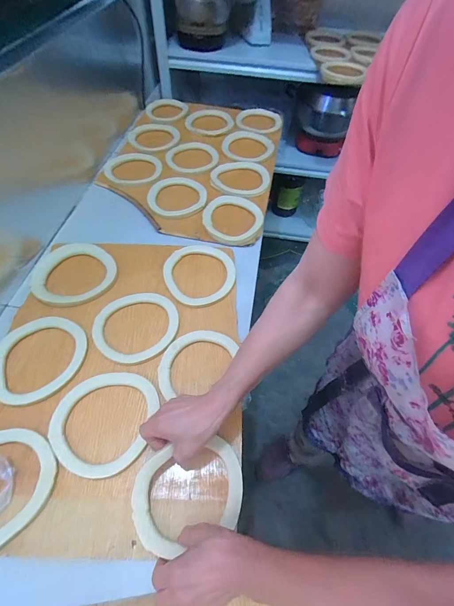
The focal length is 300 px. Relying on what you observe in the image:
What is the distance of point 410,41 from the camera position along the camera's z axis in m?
0.185

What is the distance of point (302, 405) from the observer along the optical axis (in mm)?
1232

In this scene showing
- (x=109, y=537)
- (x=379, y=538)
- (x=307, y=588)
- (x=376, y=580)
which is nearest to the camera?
(x=376, y=580)

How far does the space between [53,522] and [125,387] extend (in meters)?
0.206

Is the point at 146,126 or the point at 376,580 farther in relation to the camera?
the point at 146,126

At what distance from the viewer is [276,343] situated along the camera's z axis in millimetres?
389

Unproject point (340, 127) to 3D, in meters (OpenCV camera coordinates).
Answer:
(0.554, -0.854, 1.467)

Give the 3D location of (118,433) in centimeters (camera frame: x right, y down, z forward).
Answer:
(-17.9, 21.5, 49.6)

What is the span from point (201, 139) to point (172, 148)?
0.384 feet

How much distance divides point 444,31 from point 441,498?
555 millimetres

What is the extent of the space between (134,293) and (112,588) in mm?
473

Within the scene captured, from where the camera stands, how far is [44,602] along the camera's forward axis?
39.9 cm

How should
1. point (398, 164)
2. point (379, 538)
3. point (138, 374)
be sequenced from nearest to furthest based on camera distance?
1. point (398, 164)
2. point (138, 374)
3. point (379, 538)

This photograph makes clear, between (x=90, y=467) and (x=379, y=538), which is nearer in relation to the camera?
(x=90, y=467)

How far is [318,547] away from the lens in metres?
1.041

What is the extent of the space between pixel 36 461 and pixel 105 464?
10.8 cm

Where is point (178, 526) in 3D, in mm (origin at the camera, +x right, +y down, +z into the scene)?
(-68, 315, 424)

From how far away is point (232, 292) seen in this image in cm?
65.9

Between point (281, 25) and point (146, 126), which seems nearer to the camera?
point (146, 126)

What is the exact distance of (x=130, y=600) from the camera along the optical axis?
38.6 cm

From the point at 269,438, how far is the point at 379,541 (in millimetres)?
480

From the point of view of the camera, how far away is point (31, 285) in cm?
64.7

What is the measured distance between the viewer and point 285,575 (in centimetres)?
28.3
